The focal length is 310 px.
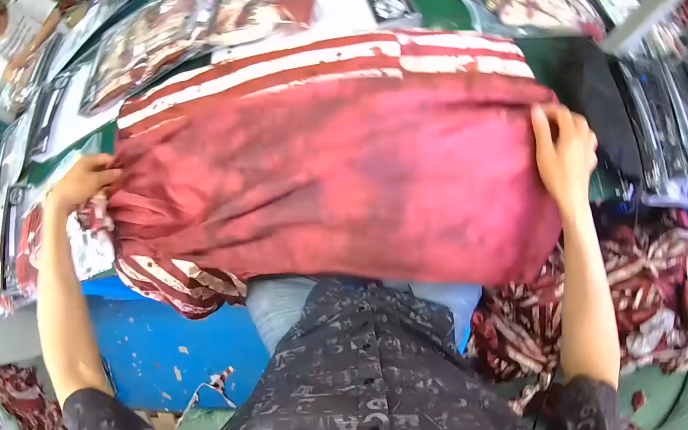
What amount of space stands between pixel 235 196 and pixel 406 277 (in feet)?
0.780

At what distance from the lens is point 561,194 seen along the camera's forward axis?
0.293 m

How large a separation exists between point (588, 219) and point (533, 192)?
3.45 inches

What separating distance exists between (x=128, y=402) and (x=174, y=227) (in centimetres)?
161.7

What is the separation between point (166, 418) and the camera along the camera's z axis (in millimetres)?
975

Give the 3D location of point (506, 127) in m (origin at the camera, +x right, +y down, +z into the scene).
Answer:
(0.200, -0.115, 0.334)

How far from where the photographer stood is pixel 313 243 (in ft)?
1.208

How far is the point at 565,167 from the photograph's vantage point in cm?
28.9

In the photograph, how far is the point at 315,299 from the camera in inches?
22.16

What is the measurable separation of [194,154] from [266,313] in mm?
348

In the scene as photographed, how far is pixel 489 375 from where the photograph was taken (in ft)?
3.461

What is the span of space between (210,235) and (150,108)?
0.319 m

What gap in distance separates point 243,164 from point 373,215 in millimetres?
165

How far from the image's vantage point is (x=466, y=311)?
536 millimetres

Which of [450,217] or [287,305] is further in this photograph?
[287,305]

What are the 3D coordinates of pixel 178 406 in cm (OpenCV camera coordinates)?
(-83.5, 91.5, 112.2)

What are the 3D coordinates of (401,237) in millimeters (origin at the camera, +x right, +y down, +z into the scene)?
(67, 26, 355)

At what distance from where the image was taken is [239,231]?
35.5 cm

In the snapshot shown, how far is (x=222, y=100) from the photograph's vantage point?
0.402 meters
